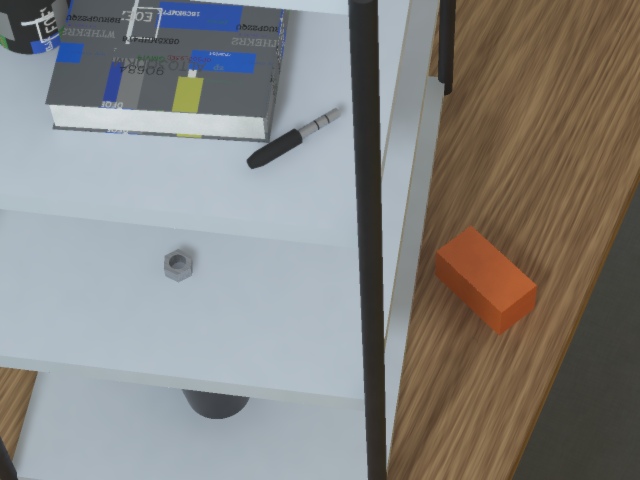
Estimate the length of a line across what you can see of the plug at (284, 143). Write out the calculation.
Real span ≈ 6.6 cm
Endpoints: (248, 165), (339, 111)
Span in the image = √((339 − 248)² + (165 − 111)²) = 106 px
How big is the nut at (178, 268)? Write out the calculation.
Real span ≈ 2.4 cm
Endpoints: (178, 249), (178, 281)
Span in the image = 281 − 249 = 32 px
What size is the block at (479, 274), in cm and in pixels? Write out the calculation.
Real span ≈ 8.8 cm
Endpoints: (447, 244), (523, 315)
Span in the image = √((523 − 447)² + (315 − 244)²) = 104 px
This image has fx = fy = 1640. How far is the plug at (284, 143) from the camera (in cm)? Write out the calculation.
Distance from the camera = focal length × real span ÷ span in the image = 1640 × 6.6 ÷ 106 = 102.1 cm
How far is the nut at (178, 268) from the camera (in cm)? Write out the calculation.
Distance from the camera = focal length × real span ÷ span in the image = 1640 × 2.4 ÷ 32 = 123.0 cm
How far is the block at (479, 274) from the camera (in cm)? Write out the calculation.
Distance from the camera = focal length × real span ÷ span in the image = 1640 × 8.8 ÷ 104 = 138.8 cm
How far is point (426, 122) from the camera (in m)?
1.503
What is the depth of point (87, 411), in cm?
135.3
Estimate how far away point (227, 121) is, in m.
0.974
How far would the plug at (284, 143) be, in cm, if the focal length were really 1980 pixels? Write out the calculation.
Distance from the camera = focal length × real span ÷ span in the image = 1980 × 6.6 ÷ 106 = 123.3 cm
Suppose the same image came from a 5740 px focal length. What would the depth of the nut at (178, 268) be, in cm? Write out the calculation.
Distance from the camera = focal length × real span ÷ span in the image = 5740 × 2.4 ÷ 32 = 430.5 cm
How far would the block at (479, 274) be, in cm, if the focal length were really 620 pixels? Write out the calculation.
Distance from the camera = focal length × real span ÷ span in the image = 620 × 8.8 ÷ 104 = 52.5 cm
